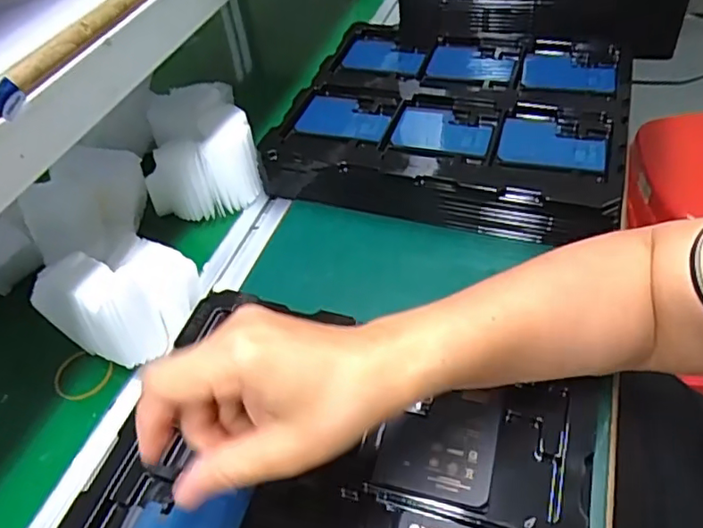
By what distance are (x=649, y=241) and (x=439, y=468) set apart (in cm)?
19.3

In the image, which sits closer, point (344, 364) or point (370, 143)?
point (344, 364)

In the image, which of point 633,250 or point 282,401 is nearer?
point 282,401

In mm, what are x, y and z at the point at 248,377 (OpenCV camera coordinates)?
(-45, 49, 254)

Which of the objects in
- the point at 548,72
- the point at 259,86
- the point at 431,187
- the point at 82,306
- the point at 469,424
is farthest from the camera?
the point at 259,86

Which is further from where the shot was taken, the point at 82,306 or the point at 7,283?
the point at 7,283

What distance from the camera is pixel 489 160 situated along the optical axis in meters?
0.52

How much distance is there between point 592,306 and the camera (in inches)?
12.94

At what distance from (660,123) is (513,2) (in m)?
0.45

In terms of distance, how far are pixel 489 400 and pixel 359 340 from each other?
0.12m

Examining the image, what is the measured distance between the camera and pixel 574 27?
0.68 m

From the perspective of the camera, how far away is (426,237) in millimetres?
516

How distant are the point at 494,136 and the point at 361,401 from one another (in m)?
0.36

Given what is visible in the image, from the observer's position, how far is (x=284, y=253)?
519mm

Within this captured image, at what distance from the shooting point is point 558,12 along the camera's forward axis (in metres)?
0.67

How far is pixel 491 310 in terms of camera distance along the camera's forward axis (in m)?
0.32

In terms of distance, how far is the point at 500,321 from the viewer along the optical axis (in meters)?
0.31

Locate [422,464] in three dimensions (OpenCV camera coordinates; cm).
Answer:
(4.2, 11.8, 34.5)

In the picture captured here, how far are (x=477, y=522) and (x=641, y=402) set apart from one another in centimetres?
26.9

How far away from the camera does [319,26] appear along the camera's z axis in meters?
1.01

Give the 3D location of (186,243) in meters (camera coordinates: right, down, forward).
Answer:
(-0.159, -0.020, 0.561)

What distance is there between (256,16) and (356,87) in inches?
19.79

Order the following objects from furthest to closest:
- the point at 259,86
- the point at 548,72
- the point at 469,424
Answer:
1. the point at 259,86
2. the point at 548,72
3. the point at 469,424
